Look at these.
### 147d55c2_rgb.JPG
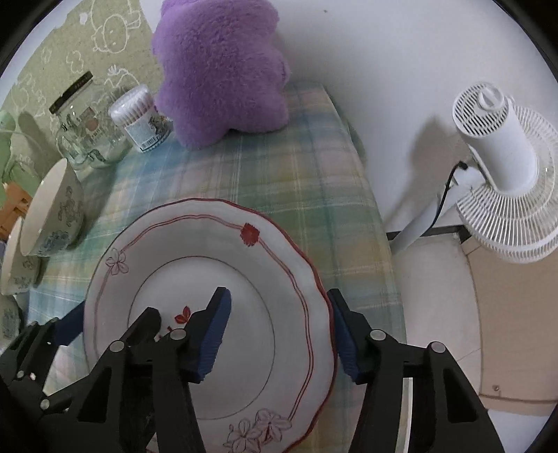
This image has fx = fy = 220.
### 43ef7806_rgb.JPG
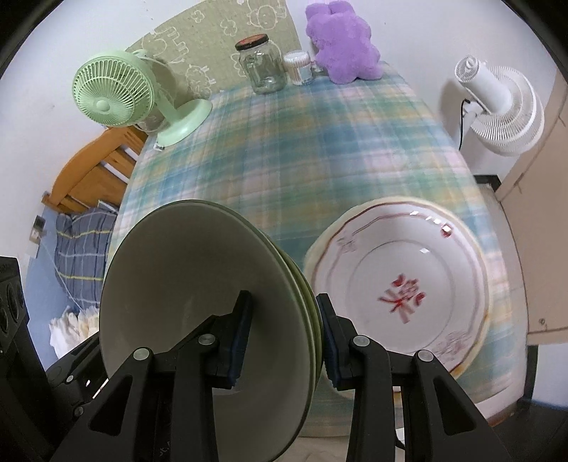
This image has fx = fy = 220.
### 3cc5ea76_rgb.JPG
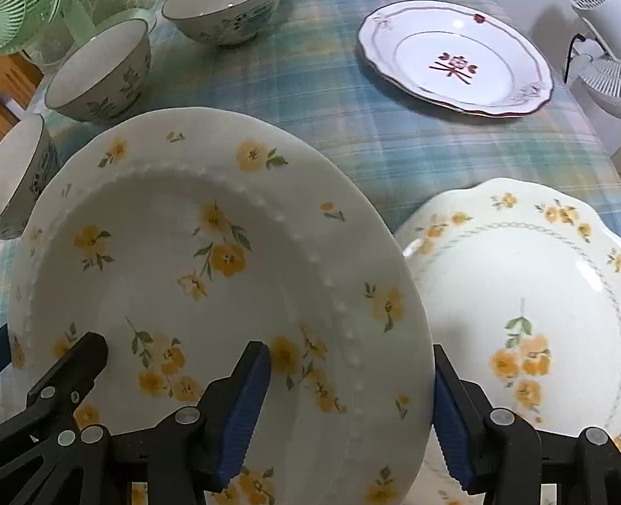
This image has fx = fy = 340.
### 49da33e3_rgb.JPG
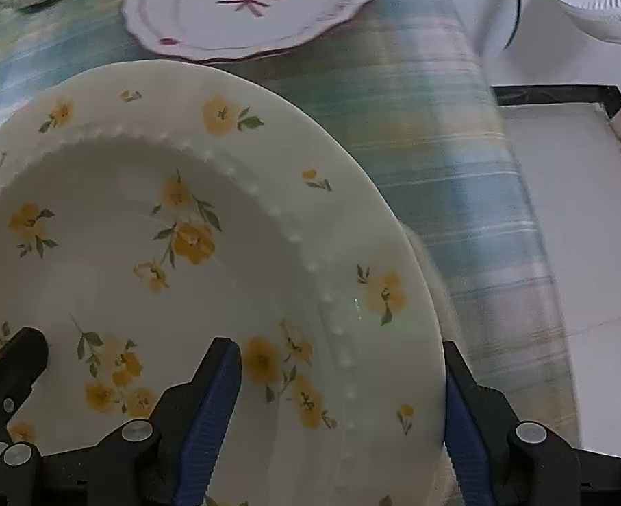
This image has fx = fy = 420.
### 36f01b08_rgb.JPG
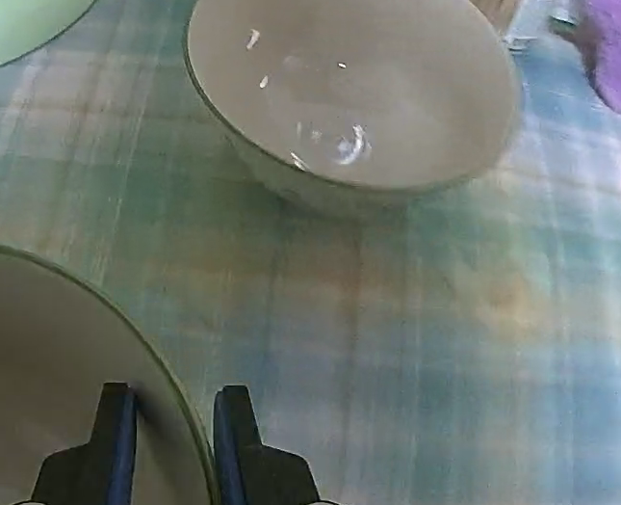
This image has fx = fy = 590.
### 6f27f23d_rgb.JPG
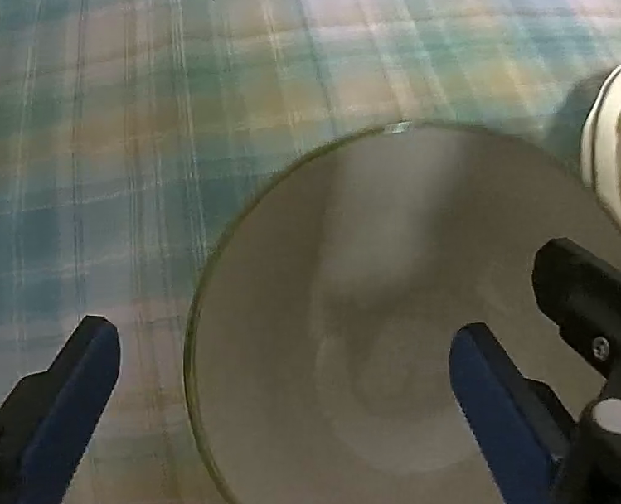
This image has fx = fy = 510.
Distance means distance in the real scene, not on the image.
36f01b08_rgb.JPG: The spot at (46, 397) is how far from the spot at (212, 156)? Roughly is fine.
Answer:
As the crow flies, the spot at (212, 156) to the spot at (46, 397) is 15 cm.
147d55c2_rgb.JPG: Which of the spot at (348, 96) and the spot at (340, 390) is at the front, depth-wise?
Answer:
Comparing how far the spot at (348, 96) and the spot at (340, 390) are from the camera, the nearer is the spot at (340, 390).
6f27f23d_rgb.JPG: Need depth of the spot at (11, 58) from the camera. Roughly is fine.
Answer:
The spot at (11, 58) has a depth from the camera of 24 cm.
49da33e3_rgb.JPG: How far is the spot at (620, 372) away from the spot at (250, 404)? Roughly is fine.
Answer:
The direct distance between the spot at (620, 372) and the spot at (250, 404) works out to 112 cm.
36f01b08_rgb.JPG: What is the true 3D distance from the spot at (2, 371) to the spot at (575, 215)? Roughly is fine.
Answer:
The distance of the spot at (2, 371) from the spot at (575, 215) is about 26 cm.
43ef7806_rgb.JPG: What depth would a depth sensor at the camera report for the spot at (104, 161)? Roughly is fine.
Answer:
The spot at (104, 161) has a depth from the camera of 61 cm.
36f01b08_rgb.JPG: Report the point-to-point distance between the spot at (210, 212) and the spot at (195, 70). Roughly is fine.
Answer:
The real-world distance between the spot at (210, 212) and the spot at (195, 70) is approximately 7 cm.
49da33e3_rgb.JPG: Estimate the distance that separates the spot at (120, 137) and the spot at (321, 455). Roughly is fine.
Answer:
Between the spot at (120, 137) and the spot at (321, 455), the distance is 11 cm.
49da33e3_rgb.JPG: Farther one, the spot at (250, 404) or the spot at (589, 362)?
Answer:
Between the spot at (250, 404) and the spot at (589, 362), the more distant from the lens is the spot at (589, 362).
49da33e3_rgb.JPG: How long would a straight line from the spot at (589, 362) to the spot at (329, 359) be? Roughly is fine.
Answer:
The actual distance between the spot at (589, 362) and the spot at (329, 359) is close to 105 cm.
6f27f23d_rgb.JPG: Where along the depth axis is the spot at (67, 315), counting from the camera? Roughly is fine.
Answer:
The range from the camera to the spot at (67, 315) is 20 cm.
